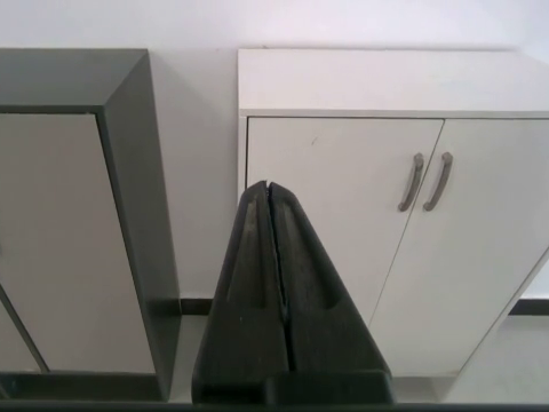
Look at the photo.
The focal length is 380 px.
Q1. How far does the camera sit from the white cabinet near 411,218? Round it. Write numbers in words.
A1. Fifty-eight centimetres.

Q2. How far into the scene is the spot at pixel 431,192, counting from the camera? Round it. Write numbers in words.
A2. Fifty-five centimetres.

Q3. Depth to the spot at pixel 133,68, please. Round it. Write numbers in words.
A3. Fifty-six centimetres.

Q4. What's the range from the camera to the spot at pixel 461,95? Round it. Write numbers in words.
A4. Fifty-two centimetres.

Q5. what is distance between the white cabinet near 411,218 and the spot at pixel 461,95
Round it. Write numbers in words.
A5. Eighteen centimetres.

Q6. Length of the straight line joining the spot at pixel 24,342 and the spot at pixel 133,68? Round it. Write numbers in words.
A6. Fifty-nine centimetres.

